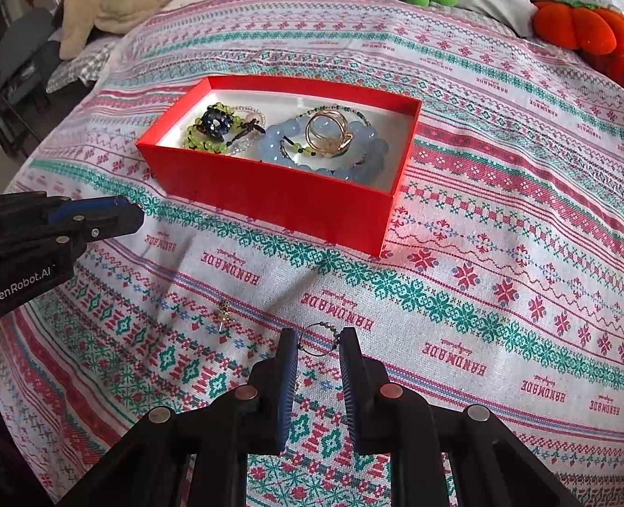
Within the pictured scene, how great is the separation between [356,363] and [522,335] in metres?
0.12

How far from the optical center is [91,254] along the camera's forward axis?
7.46 inches

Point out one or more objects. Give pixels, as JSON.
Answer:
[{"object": "thin wire hoop", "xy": [317, 339]}]

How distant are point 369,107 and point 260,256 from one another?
0.13 metres

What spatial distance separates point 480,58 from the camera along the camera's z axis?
0.25 m

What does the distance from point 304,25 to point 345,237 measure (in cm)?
36.0

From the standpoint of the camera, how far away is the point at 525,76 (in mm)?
234

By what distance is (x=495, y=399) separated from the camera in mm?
123

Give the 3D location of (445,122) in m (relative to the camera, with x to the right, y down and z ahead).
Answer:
(0.117, -0.118, 0.215)

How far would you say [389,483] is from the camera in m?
0.11

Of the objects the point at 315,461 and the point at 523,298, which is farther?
the point at 523,298

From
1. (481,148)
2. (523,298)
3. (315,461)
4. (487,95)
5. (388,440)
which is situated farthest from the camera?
(487,95)

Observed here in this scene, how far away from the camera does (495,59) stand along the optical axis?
249mm

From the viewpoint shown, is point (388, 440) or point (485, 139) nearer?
point (388, 440)

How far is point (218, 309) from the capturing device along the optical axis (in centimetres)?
16.9

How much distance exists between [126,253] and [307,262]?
0.14 metres

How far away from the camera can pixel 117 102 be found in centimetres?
30.1

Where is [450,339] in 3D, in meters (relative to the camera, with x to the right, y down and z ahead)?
(0.077, 0.048, 0.141)
